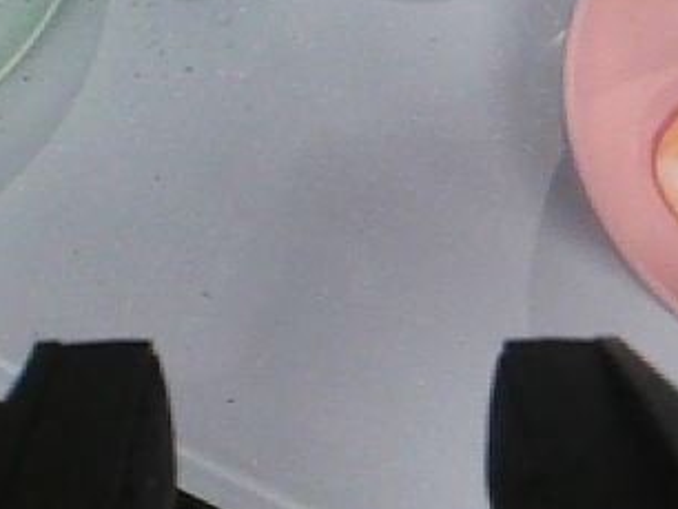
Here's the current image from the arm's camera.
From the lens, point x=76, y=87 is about 12 in away.
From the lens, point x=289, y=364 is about 12 in away.
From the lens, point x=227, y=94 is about 12 in away.
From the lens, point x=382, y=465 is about 12 in away.
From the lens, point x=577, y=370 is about 4 in away.
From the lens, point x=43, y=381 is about 4 in away.
